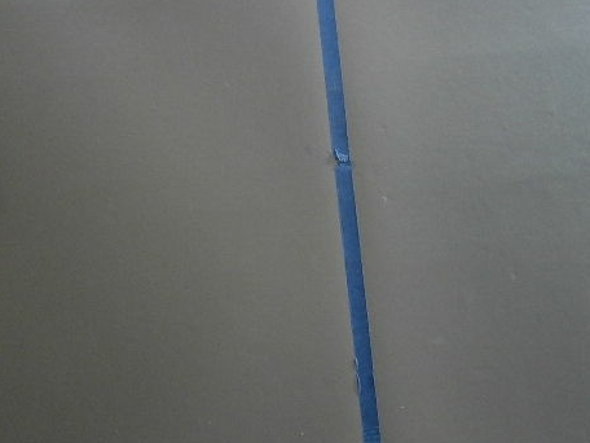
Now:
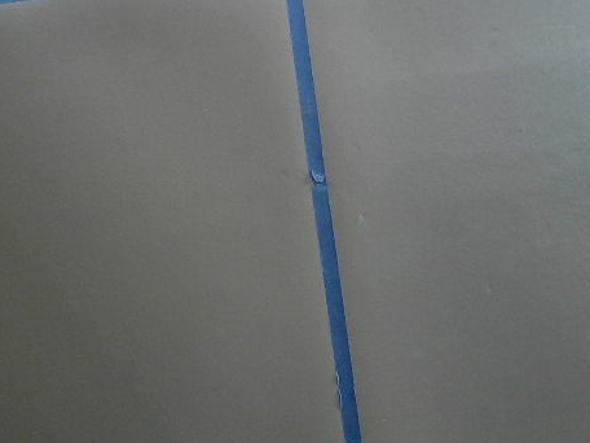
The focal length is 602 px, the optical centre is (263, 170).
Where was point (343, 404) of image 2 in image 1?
[361, 390]
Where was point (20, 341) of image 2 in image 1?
[31, 317]
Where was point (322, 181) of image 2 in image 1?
[346, 161]
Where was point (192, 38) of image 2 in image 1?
[214, 9]
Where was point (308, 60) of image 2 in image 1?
[335, 35]
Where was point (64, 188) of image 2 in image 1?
[79, 161]
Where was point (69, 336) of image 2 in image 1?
[82, 313]
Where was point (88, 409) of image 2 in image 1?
[101, 389]
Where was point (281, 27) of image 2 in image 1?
[307, 0]
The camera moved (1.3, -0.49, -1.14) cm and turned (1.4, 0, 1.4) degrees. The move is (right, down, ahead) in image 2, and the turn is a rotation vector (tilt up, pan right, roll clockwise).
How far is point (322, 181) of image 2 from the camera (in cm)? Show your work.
In image 1: (346, 161)
Lens distortion: small
Corrected for the turn = (346, 161) rotated by (-1.4, 0, -1.4) degrees = (346, 174)
Disparity in x = 346 − 322 = 24 px
Pixels from centre = 346 − 263 = 83 px
Depth = (focal length × move right − pixels from centre × move ahead) ÷ disparity = (602 × 1.3 − 83 × (-1.14)) ÷ 24 = (782.6 − (-94.62)) ÷ 24 = 877.22 ÷ 24 = 36.6 cm
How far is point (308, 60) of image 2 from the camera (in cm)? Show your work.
In image 1: (335, 35)
Lens distortion: small
Corrected for the turn = (335, 35) rotated by (-1.4, 0, -1.4) degrees = (332, 49)
Disparity in x = 332 − 308 = 24 px
Pixels from centre = 332 − 263 = 69 px
Depth = (focal length × move right − pixels from centre × move ahead) ÷ disparity = (602 × 1.3 − 69 × (-1.14)) ÷ 24 = (782.6 − (-78.66)) ÷ 24 = 861.26 ÷ 24 = 35.9 cm
